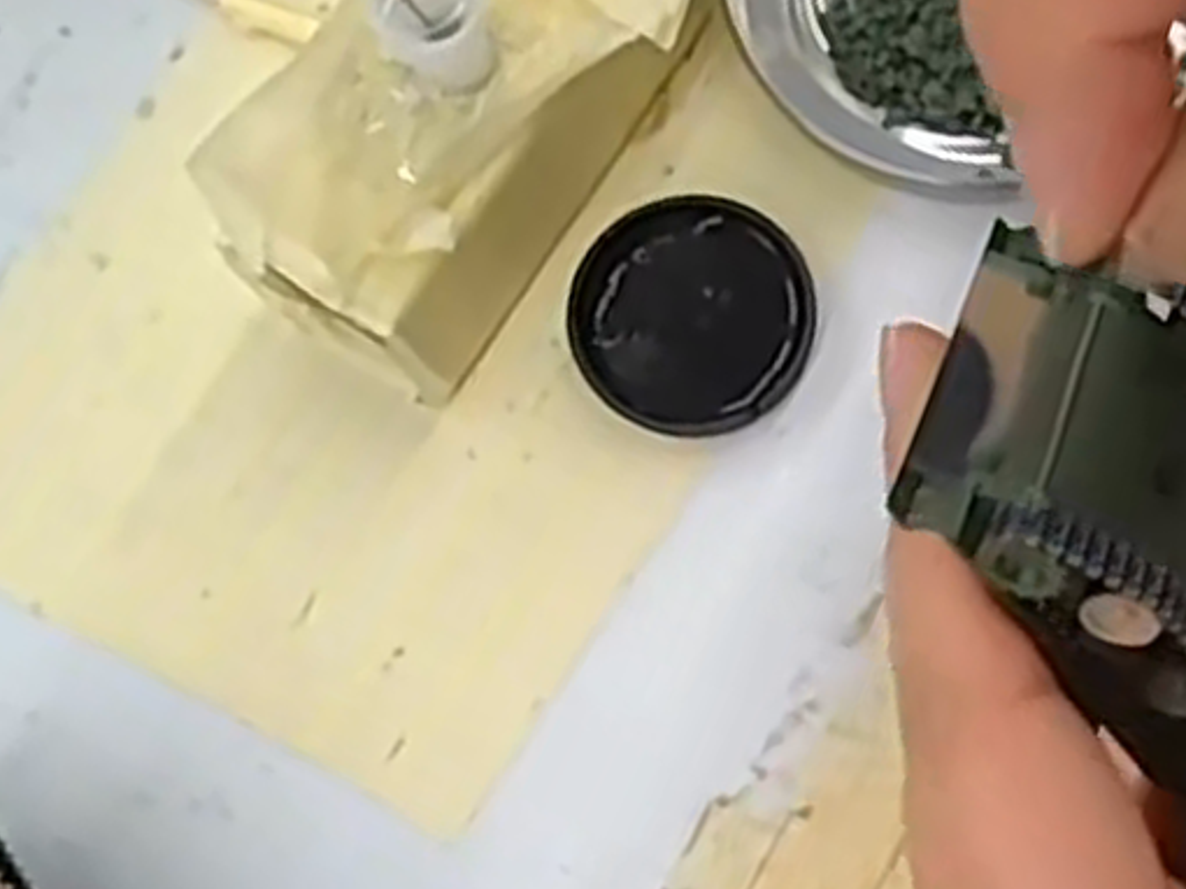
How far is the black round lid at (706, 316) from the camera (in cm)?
25.5
